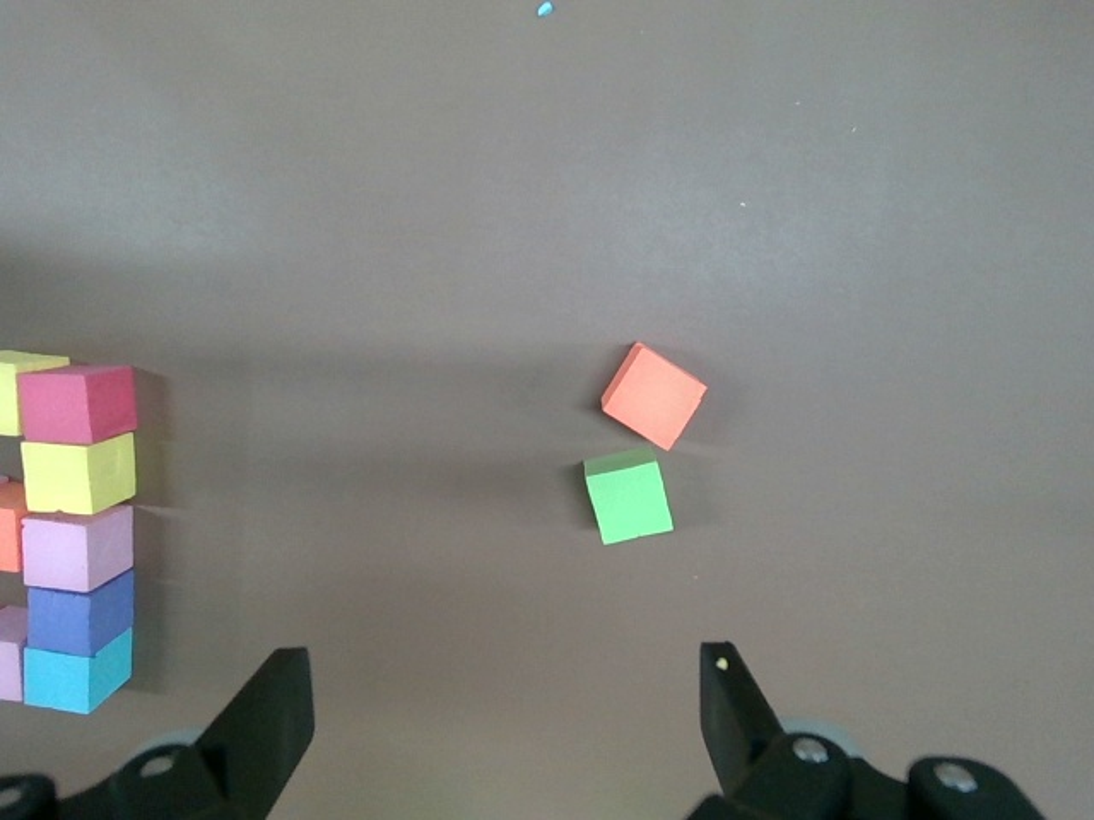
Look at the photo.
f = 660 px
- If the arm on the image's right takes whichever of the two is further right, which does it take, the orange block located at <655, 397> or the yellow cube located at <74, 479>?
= the orange block
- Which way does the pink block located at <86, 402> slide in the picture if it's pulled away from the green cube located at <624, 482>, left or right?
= left
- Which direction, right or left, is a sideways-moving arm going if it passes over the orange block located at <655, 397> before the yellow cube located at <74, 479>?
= left
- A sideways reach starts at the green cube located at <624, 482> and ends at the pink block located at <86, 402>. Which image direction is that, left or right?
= left
